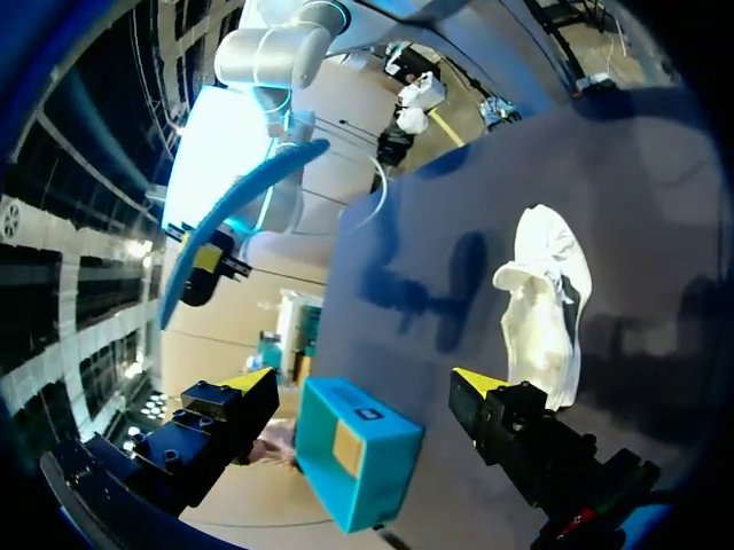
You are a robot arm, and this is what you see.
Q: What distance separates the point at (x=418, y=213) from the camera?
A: Seen from the camera, the point at (x=418, y=213) lies at a depth of 59.5 cm.
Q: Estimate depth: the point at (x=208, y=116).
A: From where the picture was taken, the point at (x=208, y=116) is about 103.9 cm away.
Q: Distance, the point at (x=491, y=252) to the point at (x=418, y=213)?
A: The straight-line distance between the point at (x=491, y=252) and the point at (x=418, y=213) is 25.7 cm.
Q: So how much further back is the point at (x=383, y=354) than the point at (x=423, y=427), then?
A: The difference in camera distance, the point at (x=383, y=354) minus the point at (x=423, y=427), is 17.6 cm.
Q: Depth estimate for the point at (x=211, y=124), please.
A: The distance between the camera and the point at (x=211, y=124) comes out to 108.5 cm.
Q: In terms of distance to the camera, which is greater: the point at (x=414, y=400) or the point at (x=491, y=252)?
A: Comparing how far the point at (x=414, y=400) and the point at (x=491, y=252) are from the camera, the farther is the point at (x=414, y=400).
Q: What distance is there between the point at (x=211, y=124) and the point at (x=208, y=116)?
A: The estimated distance from the point at (x=208, y=116) to the point at (x=211, y=124) is 6.7 cm.
